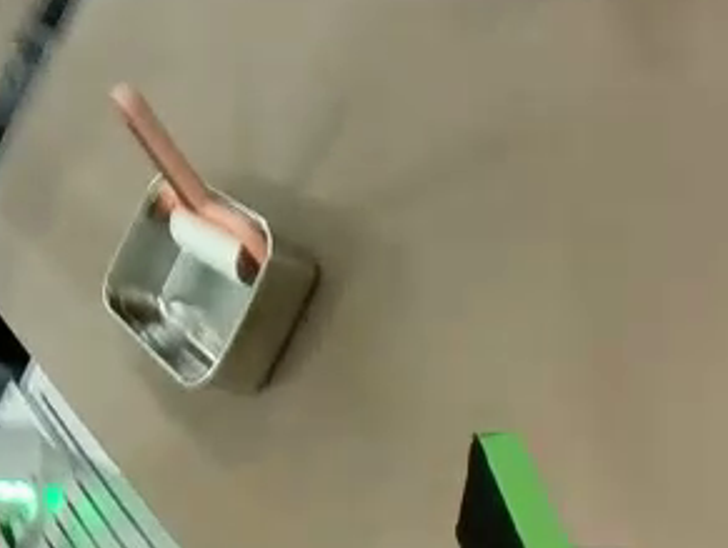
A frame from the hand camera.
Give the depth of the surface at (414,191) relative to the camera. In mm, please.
600 mm
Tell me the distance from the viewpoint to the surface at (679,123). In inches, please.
18.9 in
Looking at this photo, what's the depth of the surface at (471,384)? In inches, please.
20.6 in
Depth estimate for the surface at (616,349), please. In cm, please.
46.8 cm
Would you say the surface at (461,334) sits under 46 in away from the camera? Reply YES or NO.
YES
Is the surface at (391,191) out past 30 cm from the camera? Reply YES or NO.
YES
